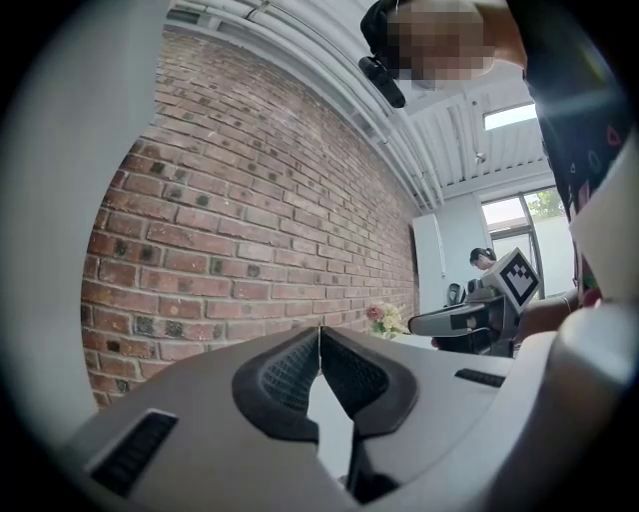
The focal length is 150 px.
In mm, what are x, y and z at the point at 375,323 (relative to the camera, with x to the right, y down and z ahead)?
(205, 254, 502)

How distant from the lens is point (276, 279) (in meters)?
0.493

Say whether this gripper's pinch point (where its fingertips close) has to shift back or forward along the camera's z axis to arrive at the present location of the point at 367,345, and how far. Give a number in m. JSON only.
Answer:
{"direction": "back", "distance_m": 0.039}

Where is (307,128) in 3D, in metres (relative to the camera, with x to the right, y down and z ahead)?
(-0.071, -0.719, 0.723)

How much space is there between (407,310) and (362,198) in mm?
1187

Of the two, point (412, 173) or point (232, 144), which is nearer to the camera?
point (232, 144)

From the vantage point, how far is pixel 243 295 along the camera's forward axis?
0.413 m

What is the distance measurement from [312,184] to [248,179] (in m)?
0.307

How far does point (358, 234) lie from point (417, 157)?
1.853m

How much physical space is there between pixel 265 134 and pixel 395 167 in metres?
1.876

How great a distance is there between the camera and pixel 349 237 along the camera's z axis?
2.693 feet

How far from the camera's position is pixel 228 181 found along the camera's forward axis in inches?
16.49

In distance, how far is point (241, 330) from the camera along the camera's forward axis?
0.390m

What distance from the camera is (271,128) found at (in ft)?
1.825

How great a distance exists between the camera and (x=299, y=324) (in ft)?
1.721

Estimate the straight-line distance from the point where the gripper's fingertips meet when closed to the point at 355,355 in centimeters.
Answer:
4.5

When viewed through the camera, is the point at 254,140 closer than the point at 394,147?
Yes

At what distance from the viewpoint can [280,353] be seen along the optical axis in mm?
66

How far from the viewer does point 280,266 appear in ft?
1.685

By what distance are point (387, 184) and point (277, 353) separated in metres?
1.784

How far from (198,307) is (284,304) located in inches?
10.45

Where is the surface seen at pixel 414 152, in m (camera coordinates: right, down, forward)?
(1.298, -1.378, 1.634)

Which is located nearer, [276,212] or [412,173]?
[276,212]

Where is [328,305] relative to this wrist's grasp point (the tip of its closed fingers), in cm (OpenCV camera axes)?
(3.4, 17.4, 53.1)

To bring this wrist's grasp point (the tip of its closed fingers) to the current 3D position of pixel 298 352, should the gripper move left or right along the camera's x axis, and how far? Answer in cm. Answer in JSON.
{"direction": "left", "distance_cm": 2.0}

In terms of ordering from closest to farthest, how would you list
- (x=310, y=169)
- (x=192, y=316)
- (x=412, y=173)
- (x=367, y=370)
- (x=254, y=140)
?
(x=367, y=370) < (x=192, y=316) < (x=254, y=140) < (x=310, y=169) < (x=412, y=173)

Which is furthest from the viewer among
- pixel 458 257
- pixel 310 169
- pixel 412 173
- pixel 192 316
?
pixel 458 257
